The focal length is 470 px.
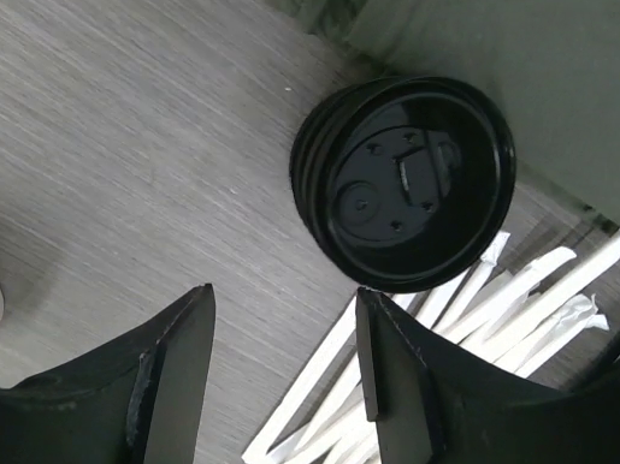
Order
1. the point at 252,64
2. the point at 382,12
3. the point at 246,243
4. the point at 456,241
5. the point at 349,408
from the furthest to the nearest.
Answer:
1. the point at 349,408
2. the point at 246,243
3. the point at 252,64
4. the point at 456,241
5. the point at 382,12

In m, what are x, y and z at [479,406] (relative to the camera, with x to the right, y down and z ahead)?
(0.020, 0.021, 0.056)

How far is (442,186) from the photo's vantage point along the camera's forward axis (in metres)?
0.215

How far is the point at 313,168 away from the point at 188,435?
0.383 ft

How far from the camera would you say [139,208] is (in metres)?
0.270

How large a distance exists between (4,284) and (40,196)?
0.063 metres

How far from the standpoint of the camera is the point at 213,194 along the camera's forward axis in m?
0.270

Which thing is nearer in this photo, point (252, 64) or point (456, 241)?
point (456, 241)

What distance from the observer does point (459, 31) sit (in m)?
0.207

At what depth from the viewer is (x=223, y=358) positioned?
1.000 feet

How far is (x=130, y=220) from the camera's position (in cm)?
27.2

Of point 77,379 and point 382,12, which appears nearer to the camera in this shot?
point 77,379

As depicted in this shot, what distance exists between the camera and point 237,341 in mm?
302

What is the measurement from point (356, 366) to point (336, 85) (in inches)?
6.84

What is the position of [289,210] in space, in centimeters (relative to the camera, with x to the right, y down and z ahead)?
(-1.2, -1.2, 27.6)

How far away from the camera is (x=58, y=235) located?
271 mm

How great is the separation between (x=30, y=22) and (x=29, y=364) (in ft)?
0.680

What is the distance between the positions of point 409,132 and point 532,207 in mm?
126

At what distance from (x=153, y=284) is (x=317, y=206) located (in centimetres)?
14.2

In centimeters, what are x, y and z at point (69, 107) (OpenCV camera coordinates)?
(-13.0, -6.7, 25.0)

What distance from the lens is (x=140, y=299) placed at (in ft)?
0.944

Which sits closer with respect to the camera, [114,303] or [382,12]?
[382,12]

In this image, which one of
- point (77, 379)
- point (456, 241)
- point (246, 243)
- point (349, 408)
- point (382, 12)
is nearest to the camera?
point (77, 379)
